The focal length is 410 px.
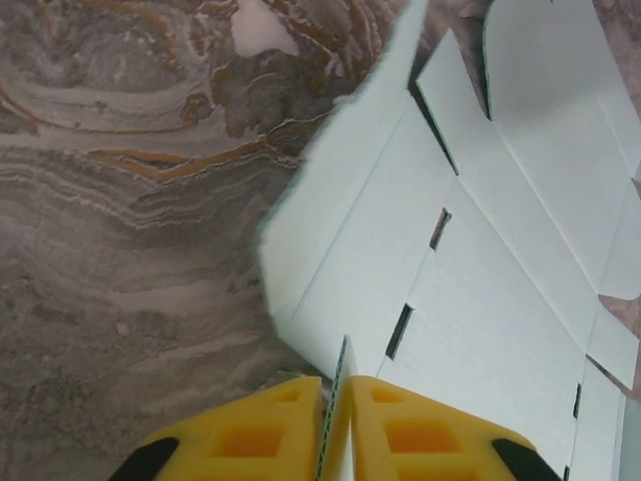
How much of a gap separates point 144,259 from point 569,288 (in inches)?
8.92

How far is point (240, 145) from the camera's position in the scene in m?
0.11

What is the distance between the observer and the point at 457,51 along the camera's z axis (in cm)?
17.5

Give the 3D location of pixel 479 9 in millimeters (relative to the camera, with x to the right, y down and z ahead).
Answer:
(76, -110, 193)

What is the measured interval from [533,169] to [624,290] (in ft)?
0.47

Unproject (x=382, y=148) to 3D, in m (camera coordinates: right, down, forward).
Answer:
(0.021, -0.031, 0.138)

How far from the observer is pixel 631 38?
33.0cm

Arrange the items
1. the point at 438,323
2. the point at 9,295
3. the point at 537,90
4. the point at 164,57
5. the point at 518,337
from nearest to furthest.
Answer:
the point at 9,295, the point at 164,57, the point at 438,323, the point at 518,337, the point at 537,90

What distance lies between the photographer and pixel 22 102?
8.4 centimetres

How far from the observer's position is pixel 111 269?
0.09m

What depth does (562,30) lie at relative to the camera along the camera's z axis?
0.802 feet

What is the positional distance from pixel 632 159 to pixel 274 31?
0.32 meters

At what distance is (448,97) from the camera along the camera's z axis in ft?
0.54

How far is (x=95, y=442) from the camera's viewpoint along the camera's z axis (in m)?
0.09

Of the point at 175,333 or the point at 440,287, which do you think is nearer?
the point at 175,333

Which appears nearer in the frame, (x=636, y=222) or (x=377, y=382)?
(x=377, y=382)

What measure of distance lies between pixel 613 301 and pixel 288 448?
0.938 feet

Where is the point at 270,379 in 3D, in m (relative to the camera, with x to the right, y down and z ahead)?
(-0.014, 0.038, 0.112)

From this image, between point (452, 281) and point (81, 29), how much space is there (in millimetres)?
141

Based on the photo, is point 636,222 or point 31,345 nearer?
point 31,345

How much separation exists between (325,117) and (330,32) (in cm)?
3.0

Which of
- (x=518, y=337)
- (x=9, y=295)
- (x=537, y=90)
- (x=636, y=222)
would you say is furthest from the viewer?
(x=636, y=222)

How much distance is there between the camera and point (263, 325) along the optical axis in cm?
11.2
